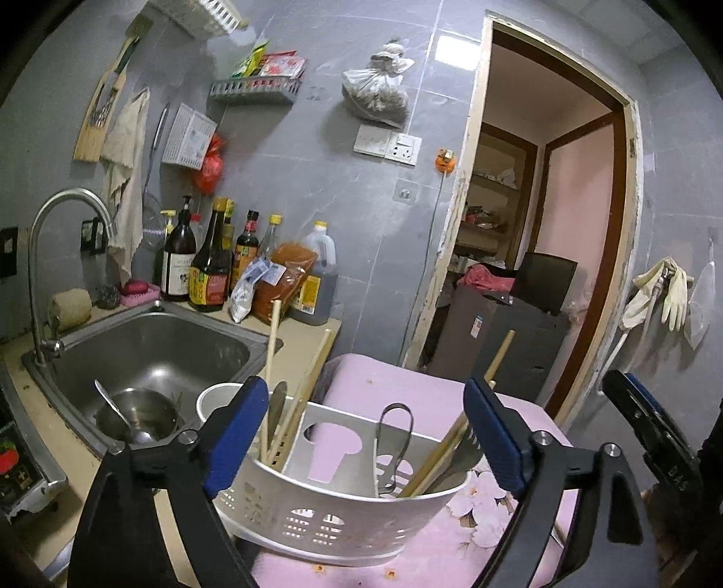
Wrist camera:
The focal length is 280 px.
| the sink at [149, 344] range from camera (metres) | 0.492 |
| point [476, 244] observed depth (metres) | 1.942 |
| the white utensil holder at [335, 516] depth from viewpoint (metres) | 0.130 |
| the steel bowl at [136, 414] compared to point [397, 153], nearer | steel bowl at [136, 414] |
| front-most of point [186, 168], point [415, 445] | point [415, 445] |
